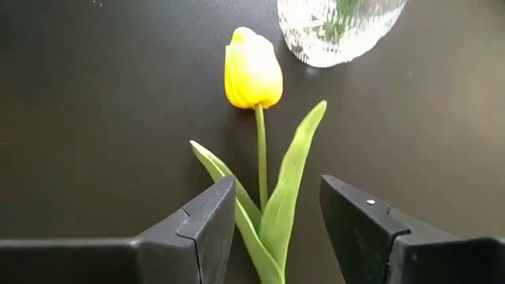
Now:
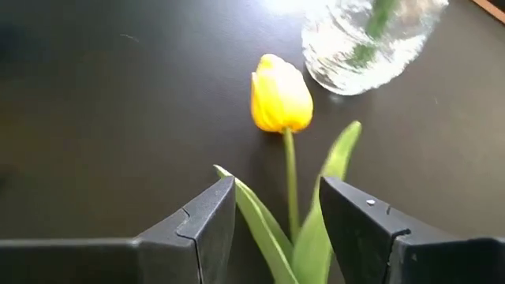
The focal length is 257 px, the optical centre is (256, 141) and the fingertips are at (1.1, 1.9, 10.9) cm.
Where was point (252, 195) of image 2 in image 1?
[225, 170]
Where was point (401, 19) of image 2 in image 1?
out of view
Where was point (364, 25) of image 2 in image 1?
[337, 4]
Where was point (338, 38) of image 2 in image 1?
[311, 13]
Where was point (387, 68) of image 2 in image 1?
[360, 43]
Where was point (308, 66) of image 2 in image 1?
[284, 34]
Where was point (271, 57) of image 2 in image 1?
[244, 31]
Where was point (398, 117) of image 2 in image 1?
[370, 90]
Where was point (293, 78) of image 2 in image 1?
[264, 55]
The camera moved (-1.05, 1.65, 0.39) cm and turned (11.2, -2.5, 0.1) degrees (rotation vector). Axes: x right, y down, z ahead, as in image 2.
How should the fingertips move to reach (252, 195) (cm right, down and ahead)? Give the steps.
In image 1: (225, 170)
Lens distortion: small
Corrected for the turn = (225, 170) rotated by (-11.2, 2.5, -0.1) degrees = (235, 223)
Parallax in y = 223 - 195 = 28 px
Pixels from centre = 223 - 141 = 82 px
Depth = (focal length * move down - pixels from centre * move ahead) / parallax = (257 * 1.65 - 82 * 0.39) / 28 = (424.05 - 31.98) / 28 = 392.07 / 28 = 14.0 cm
Right of the camera = (x - centre x) * depth / focal length = (252 - 256) * 14.0 / 257 = -0.2 cm
Down from the camera = (y - centre y) * depth / focal length = (195 - 141) * 14.0 / 257 = 2.9 cm
Offset = (right, down, depth) - fingertips = (-0.2, 2.9, 14.0) - (1.1, 1.9, 10.9) = (-1.3, 1.0, 3.1) cm
Between the fingers? no
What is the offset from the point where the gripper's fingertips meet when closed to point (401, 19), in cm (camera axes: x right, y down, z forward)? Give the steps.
In image 1: out of view, so can't triangulate
Depth ≈ 13.2 cm
Right of the camera = (x - centre x) * depth / focal length = (401 - 256) * 13.2 / 257 = 7.4 cm
Down from the camera = (y - centre y) * depth / focal length = (19 - 141) * 13.2 / 257 = -6.3 cm
Offset = (right, down, depth) - fingertips = (7.4, -6.3, 13.2) - (1.1, 1.9, 10.9) = (6.3, -8.2, 2.3) cm
Between the fingers? no
